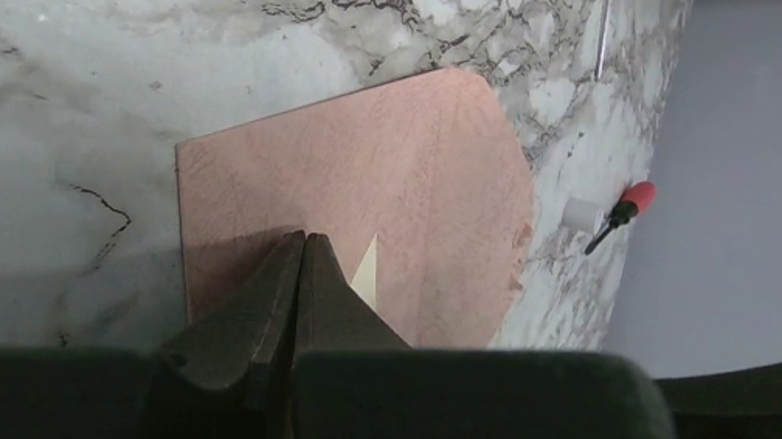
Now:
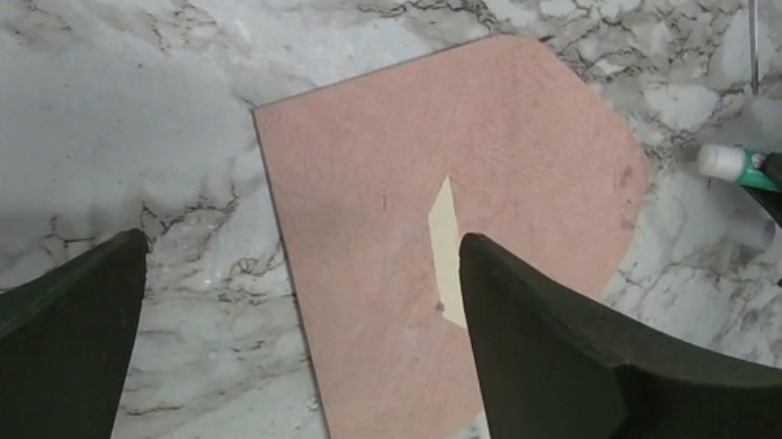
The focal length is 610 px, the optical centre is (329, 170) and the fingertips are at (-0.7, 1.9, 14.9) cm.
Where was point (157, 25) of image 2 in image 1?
out of view
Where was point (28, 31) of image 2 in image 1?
out of view
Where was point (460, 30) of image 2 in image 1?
[382, 34]
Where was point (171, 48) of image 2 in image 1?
out of view
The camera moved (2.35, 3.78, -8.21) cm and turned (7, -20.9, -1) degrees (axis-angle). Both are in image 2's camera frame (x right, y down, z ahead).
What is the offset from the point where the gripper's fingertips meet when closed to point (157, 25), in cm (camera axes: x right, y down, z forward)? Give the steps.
Same point in image 1: out of view, so can't triangulate
Estimated depth: about 17.2 cm
Right of the camera = (x - centre x) * depth / focal length = (157 - 329) * 17.2 / 610 = -4.8 cm
Down from the camera = (y - centre y) * depth / focal length = (25 - 170) * 17.2 / 610 = -4.1 cm
Offset = (right, down, depth) - fingertips = (-4.8, -4.1, 17.2) - (-0.7, 1.9, 14.9) = (-4.1, -6.0, 2.3) cm
If I closed now, would that point be between the fingertips? no
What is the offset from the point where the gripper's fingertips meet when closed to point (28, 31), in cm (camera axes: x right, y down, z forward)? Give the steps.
Same point in image 1: out of view, so can't triangulate
Estimated depth: about 15.5 cm
Right of the camera = (x - centre x) * depth / focal length = (28 - 329) * 15.5 / 610 = -7.6 cm
Down from the camera = (y - centre y) * depth / focal length = (31 - 170) * 15.5 / 610 = -3.5 cm
Offset = (right, down, depth) - fingertips = (-7.6, -3.5, 15.5) - (-0.7, 1.9, 14.9) = (-6.9, -5.4, 0.6) cm
If I closed now, would that point be between the fingertips? no
